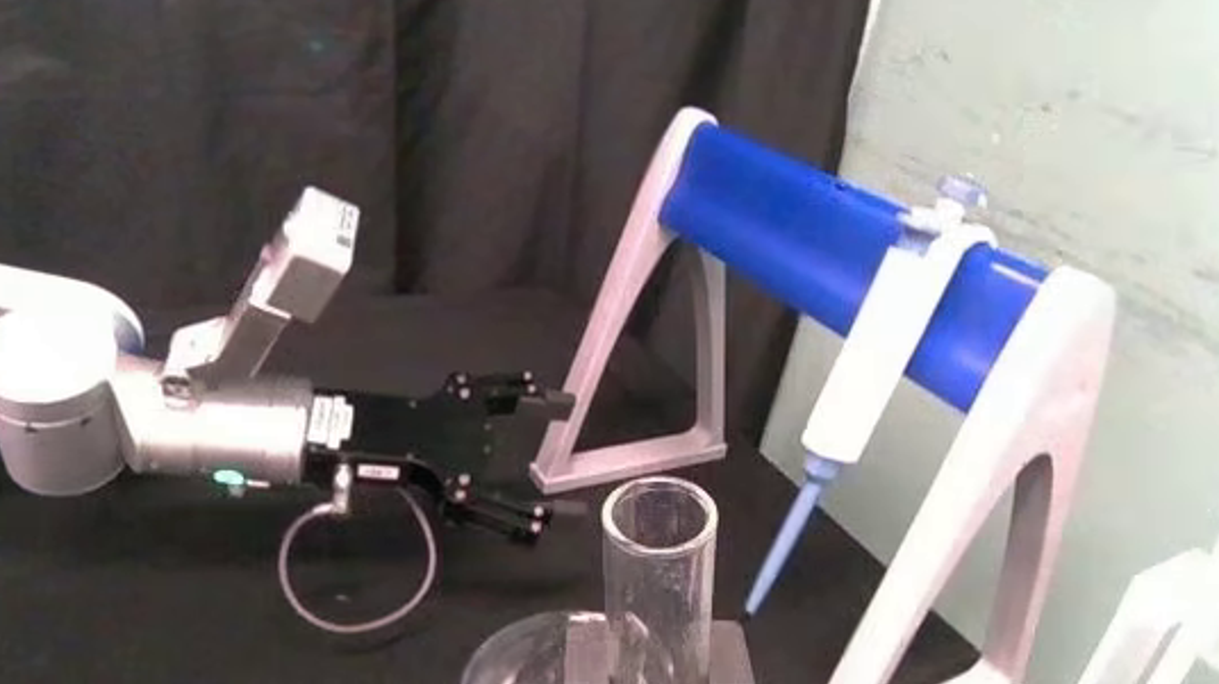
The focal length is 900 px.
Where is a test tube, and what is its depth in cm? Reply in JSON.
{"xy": [658, 516], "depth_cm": 13.8}
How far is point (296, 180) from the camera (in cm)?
83.2
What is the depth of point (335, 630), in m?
0.463
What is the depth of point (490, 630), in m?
0.521
